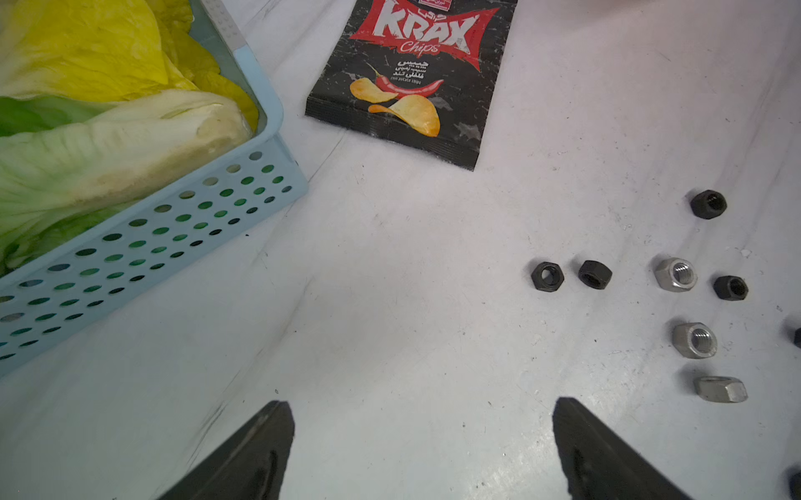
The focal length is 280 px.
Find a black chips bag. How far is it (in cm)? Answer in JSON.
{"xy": [404, 86], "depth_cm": 25.3}
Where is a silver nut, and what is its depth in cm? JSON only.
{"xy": [693, 339], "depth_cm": 22.1}
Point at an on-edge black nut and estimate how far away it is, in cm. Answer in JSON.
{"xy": [593, 273], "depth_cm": 21.5}
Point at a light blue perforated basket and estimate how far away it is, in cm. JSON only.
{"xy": [79, 282], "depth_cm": 17.2}
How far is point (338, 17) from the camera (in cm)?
28.4
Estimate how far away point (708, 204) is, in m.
0.25
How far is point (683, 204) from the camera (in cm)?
25.0
